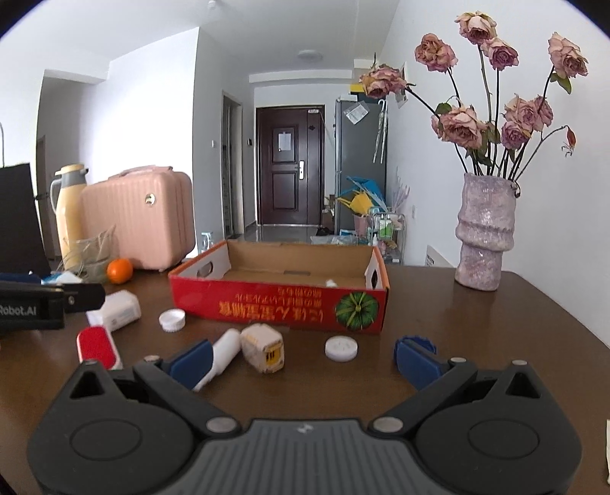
The beige block near (263,352) appears at a camera distance of 29.6cm.
Seen from the camera, of the white case near (116,307) and the red brush near (97,345) the further one is the white case.
Looking at the white round lid near (341,348) and the surface at (342,215), what sits nearer the lens is the white round lid near (341,348).
The range from the camera to the white cap near (172,320) is 38.4cm.
From the viewpoint of this photo, the red cardboard box near (282,305) is 38.7cm away.
Depth-wise, the surface at (113,172) exceeds the surface at (296,292) by 224.0cm.
distance from the white case near (116,307) to the white cap near (172,320) is roughly 10.1cm
Measured point to point, the red brush near (97,345) and the white spray bottle near (223,354) are 17.6cm apart.
